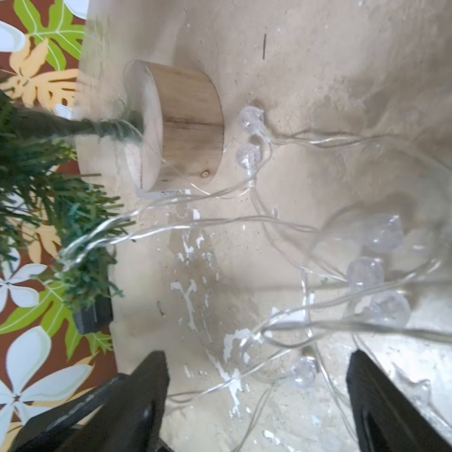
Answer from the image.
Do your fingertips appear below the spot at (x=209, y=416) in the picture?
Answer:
No.
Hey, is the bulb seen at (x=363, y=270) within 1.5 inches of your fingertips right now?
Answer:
No.
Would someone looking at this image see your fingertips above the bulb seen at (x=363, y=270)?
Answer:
No.
